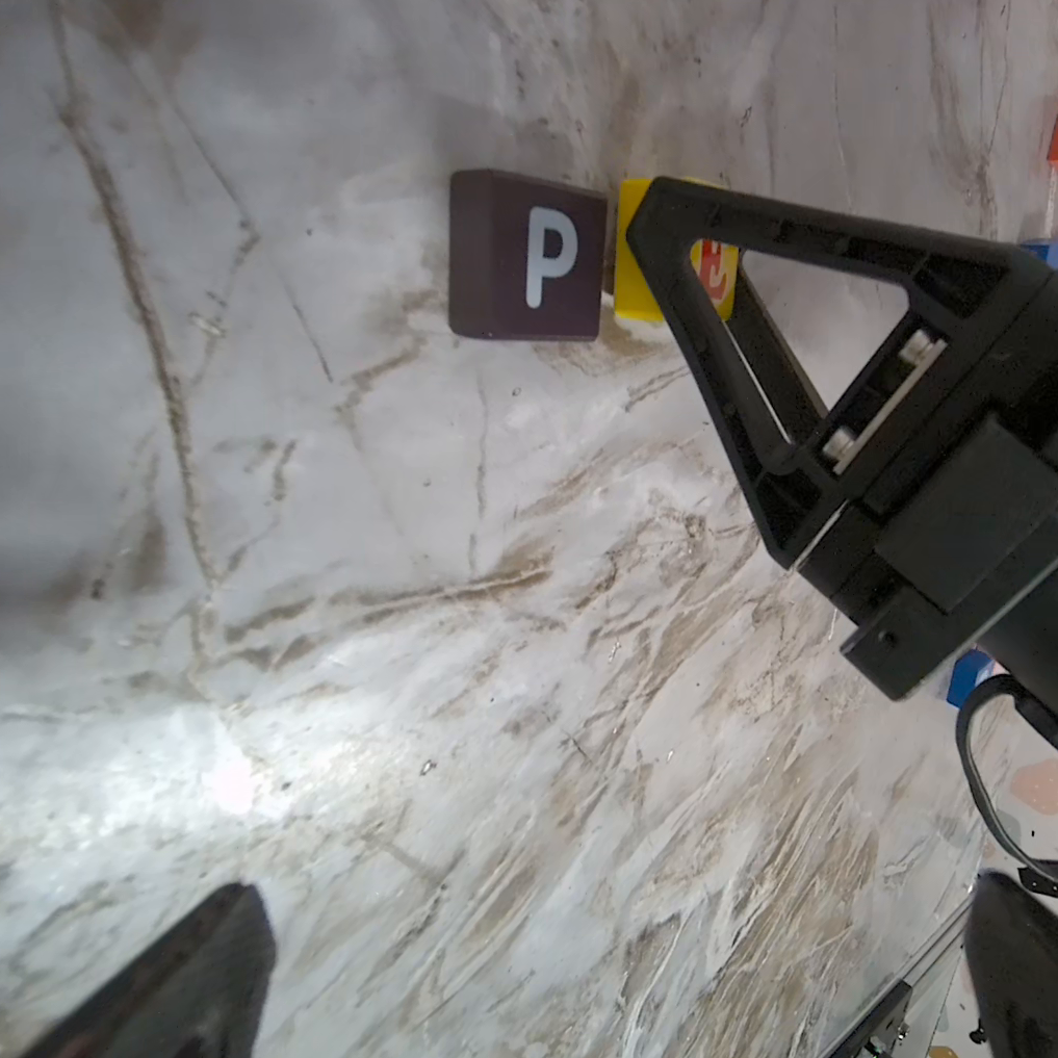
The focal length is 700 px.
- Judging by the image, how wide do you think the block at (x=529, y=230) is?
- 3.3 cm
